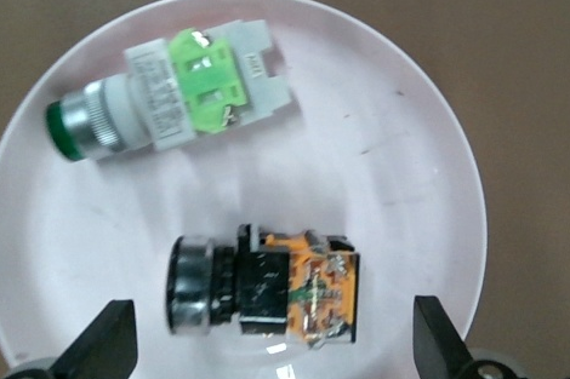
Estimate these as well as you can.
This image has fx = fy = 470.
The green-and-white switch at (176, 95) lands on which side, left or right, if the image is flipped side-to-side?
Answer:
Right.
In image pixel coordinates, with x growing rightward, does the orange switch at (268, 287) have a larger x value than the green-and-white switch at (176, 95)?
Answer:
Yes.
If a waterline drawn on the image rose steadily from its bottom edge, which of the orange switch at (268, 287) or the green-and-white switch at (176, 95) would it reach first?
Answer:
The orange switch.
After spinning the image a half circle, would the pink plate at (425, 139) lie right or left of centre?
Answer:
Left.
